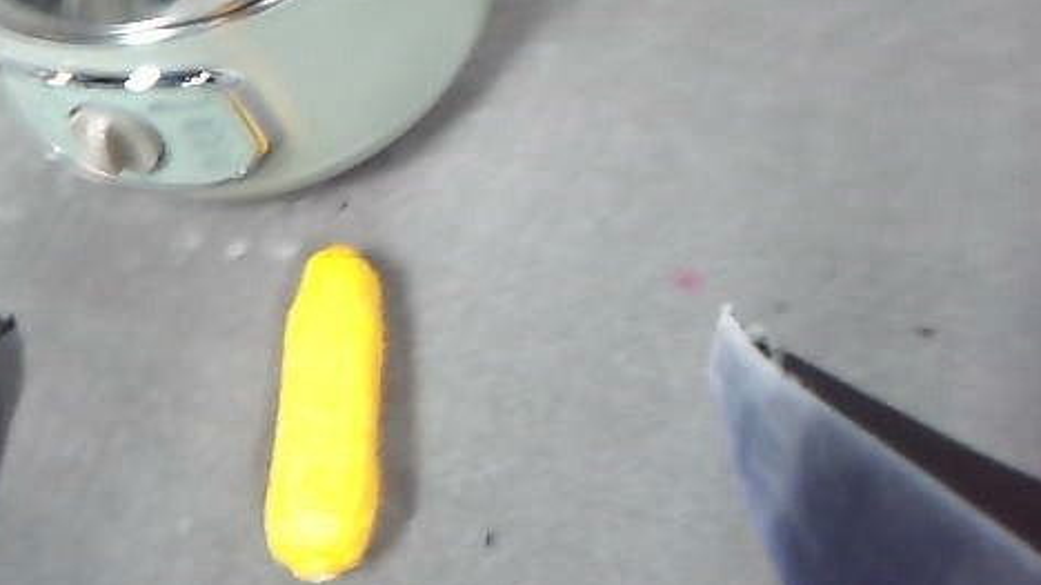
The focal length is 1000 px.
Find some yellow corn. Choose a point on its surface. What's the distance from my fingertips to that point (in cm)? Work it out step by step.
Where the fingertips would meet: at (388, 343), depth ≈ 13.4 cm
Yellow corn: at (323, 477), depth ≈ 36.3 cm
Forward = object depth - fingertip depth = 36.3 - 13.4 = 22.9 cm
Right of the fingertips ≈ -2.4 cm
Down from the fingertips ≈ 9.2 cm
Straight-line distance = √(forward² + right² + down²) = √(22.9² + (-2.4)² + 9.2²) = 24.8 cm
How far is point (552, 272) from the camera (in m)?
0.43
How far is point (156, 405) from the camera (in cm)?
43.6
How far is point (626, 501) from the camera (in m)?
0.37
